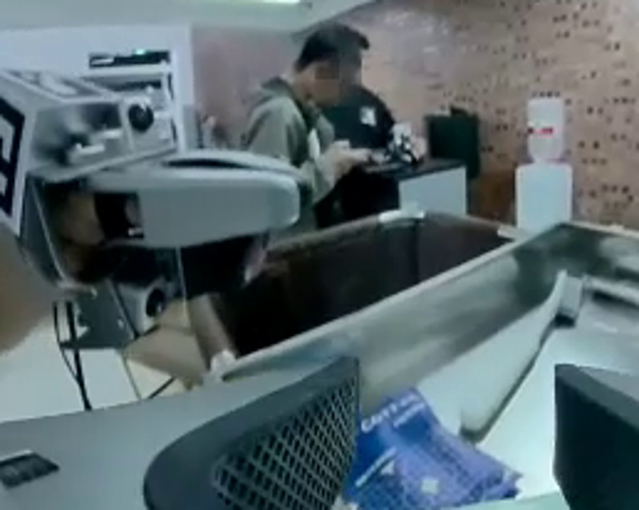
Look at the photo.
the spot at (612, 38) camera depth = 2.21 metres
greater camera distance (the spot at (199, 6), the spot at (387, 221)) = the spot at (199, 6)
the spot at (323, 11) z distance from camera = 5.55 metres
